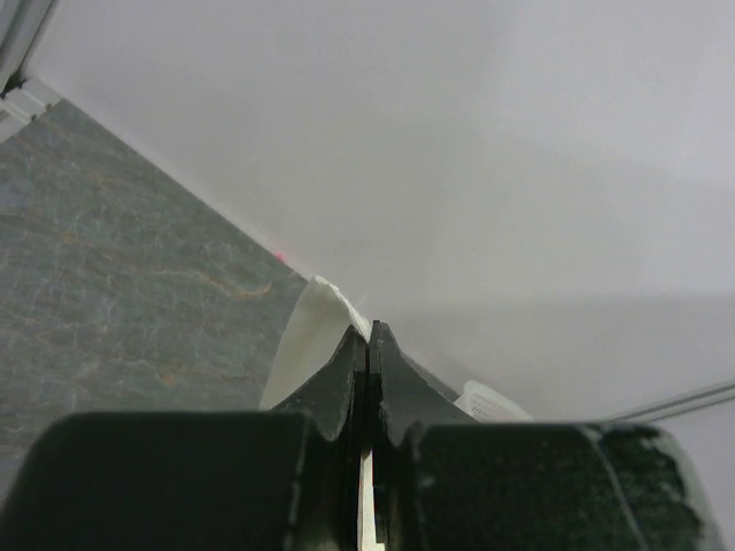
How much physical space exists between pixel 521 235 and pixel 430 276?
15.8 cm

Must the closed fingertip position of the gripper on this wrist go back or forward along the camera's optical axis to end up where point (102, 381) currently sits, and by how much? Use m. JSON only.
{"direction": "forward", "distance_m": 0.282}

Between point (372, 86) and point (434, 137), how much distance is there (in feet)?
0.328

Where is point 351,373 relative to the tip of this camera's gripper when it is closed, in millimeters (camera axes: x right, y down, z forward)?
(-3, 3, -50)

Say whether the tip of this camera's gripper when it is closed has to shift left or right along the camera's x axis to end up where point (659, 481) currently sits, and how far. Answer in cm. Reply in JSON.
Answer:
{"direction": "right", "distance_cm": 2.1}

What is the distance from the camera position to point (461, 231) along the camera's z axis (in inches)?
26.42

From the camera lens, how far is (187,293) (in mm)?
553

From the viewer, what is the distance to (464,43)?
492 mm

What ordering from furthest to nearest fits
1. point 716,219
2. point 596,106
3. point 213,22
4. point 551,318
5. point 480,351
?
point 480,351
point 551,318
point 716,219
point 596,106
point 213,22

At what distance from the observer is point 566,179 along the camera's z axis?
601mm

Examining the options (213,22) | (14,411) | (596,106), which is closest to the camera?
(14,411)

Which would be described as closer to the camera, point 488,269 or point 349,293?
point 488,269

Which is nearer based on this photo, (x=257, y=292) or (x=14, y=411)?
(x=14, y=411)

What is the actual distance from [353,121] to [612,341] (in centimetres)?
61.7

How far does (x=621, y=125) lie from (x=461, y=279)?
1.035ft

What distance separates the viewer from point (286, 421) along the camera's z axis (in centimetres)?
3.5

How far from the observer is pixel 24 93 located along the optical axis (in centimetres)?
52.6

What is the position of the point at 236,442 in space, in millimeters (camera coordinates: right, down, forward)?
(-10, 12, 33)

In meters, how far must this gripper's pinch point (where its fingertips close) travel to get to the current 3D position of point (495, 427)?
0.117

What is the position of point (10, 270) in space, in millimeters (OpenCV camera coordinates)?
(-340, -7, 416)

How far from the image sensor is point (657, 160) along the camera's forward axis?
1.873 feet

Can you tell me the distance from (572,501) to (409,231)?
65.3cm

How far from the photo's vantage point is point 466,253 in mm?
701

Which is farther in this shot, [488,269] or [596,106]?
[488,269]

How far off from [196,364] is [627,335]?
72.3cm

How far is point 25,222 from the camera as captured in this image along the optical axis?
44.6 centimetres

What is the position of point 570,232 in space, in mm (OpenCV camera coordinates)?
(289, -66, 660)
